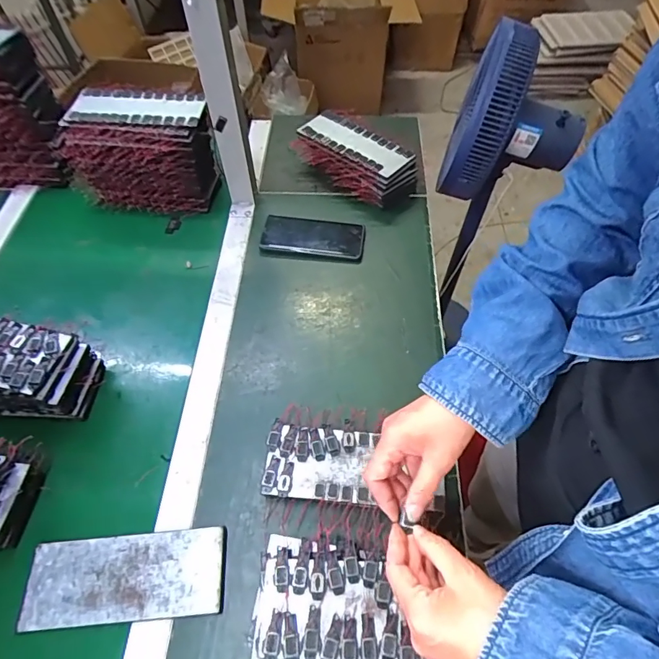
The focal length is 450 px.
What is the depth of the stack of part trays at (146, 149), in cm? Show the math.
Endpoints: (56, 149), (215, 149)
Real span ≈ 26.3 cm
Span in the image = 215 - 56 = 159 px
Distance from the camera = focal length × real span / span in the image = 450 × 26.3 / 159 = 74.4 cm
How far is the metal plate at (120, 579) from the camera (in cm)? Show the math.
Endpoints: (26, 588), (224, 569)
Real span ≈ 20.7 cm
Span in the image = √((224 - 26)² + (588 - 569)²) = 199 px
Distance from the camera = focal length × real span / span in the image = 450 × 20.7 / 199 = 46.8 cm
